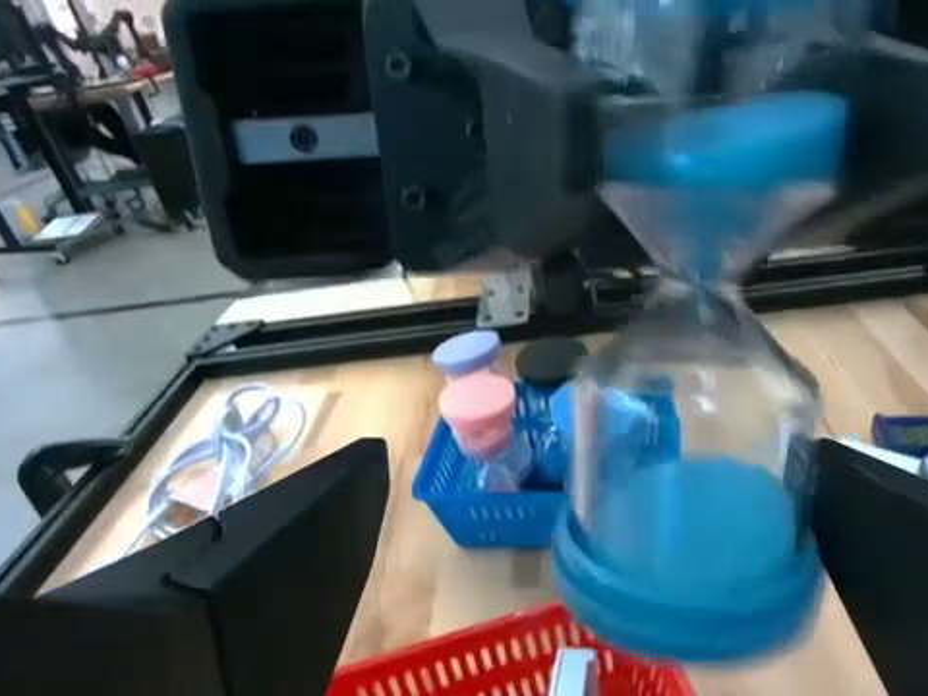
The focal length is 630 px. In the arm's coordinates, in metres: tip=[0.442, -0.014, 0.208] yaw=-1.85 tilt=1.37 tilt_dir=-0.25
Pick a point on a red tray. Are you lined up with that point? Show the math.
Red tray: at (486, 660)
Where the gripper would land if it went straight down: (599, 463)
Error right in the picture ≈ -0.061 m
Error up in the picture ≈ 0.087 m (measured in the arm's xy plane; from this camera angle, the point appears below the landing spot)
Picture right, in the arm's axes = (cos(yaw), sin(yaw)) = (cos(-1.85), sin(-1.85)) = (-0.276, -0.961)
Picture up, in the arm's axes = (-sin(yaw), cos(yaw)) = (0.961, -0.276)
Move = error right × picture right + error up × picture up = -0.061 × (-0.276, -0.961) + 0.087 × (0.961, -0.276) = (0.100, 0.035) m
Target = tip + move = (0.442, -0.014) + (0.100, 0.035) = (0.542, 0.021) m
Distance to move = √(0.100² + 0.035²) = 0.106 m
Lined up (within 0.02 m)? 0.106 ≥ 0.02, so no
